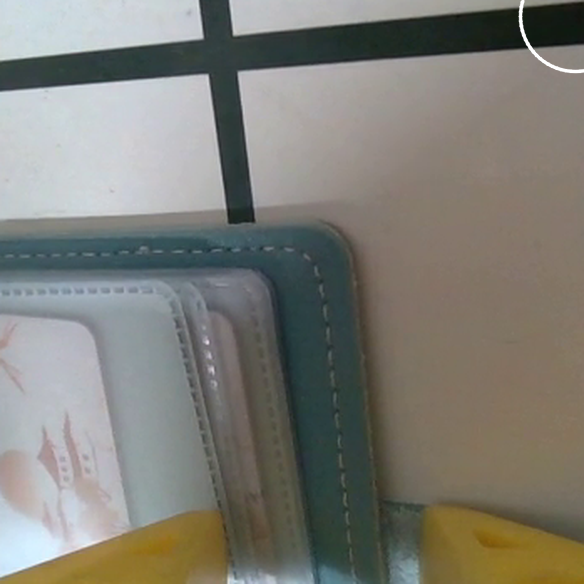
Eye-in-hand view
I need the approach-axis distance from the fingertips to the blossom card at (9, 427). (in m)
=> Roughly 0.017 m.
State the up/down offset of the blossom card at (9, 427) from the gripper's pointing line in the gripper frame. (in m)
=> Just 0.007 m up.
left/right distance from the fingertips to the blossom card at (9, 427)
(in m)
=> Close to 0.050 m to the left.
